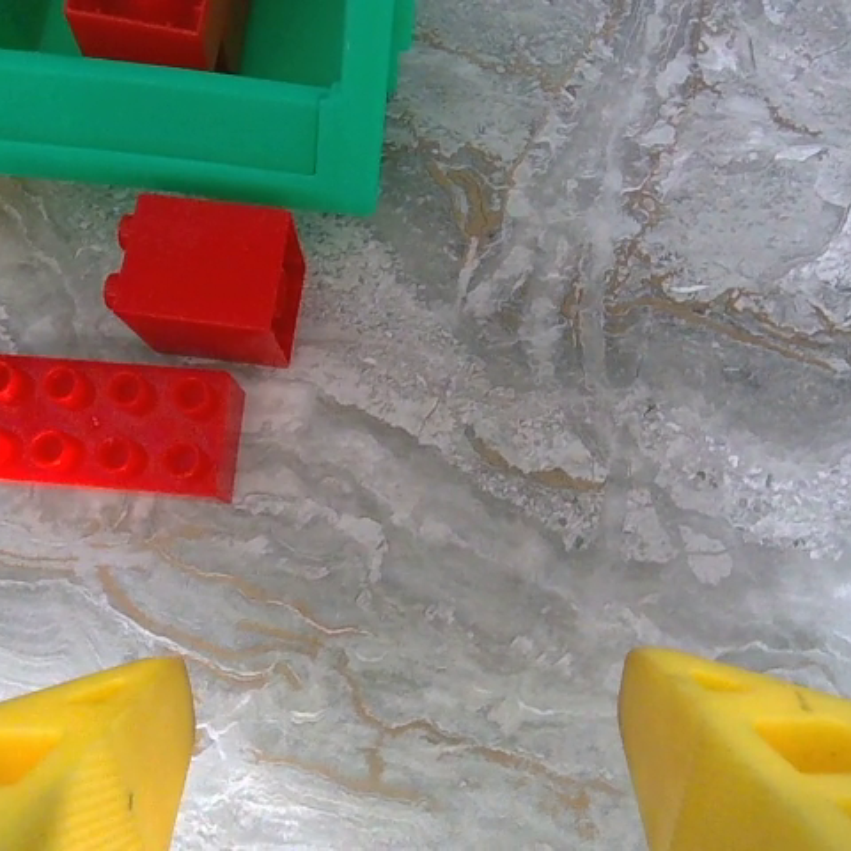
[request] After spinning the image a full circle, would the red lego @ (126, 426) lie right or left of centre?
[reply] Left.
[request] Looking through the wrist camera, on which side of the gripper would you find the short red block @ (178, 34): left or right?
[reply] Left.
